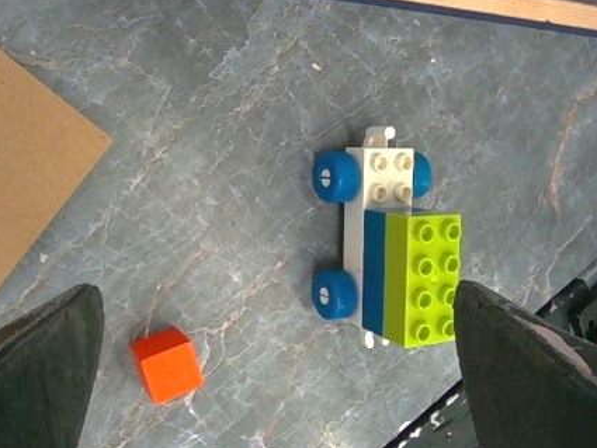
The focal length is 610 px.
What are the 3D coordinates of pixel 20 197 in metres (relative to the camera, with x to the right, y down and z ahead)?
(-0.121, -0.012, 0.261)

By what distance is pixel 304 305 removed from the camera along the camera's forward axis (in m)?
0.341

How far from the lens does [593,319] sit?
1.473 ft

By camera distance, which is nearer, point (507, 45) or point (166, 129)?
point (166, 129)

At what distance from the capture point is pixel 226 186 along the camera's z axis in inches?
12.26

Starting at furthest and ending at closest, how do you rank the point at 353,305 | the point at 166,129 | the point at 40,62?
1. the point at 353,305
2. the point at 166,129
3. the point at 40,62

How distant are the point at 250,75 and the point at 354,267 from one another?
115mm

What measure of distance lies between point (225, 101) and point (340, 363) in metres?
0.164

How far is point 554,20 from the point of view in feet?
1.238

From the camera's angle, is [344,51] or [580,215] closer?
[344,51]

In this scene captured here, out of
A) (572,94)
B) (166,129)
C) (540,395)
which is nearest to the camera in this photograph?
(540,395)

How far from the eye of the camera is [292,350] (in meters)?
0.342

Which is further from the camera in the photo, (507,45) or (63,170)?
(507,45)

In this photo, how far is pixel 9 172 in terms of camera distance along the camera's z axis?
258 millimetres

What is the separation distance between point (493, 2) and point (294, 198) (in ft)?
0.540

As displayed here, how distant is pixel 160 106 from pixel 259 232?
3.26 inches

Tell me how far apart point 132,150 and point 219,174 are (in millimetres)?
46

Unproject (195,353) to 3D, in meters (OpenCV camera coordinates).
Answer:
(-0.054, 0.067, 0.314)

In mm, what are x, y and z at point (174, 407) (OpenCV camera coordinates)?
(-64, 95, 312)

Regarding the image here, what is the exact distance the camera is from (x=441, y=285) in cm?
29.9

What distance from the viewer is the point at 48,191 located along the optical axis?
0.265m

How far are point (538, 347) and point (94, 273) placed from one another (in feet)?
0.754

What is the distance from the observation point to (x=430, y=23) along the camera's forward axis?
0.359 m
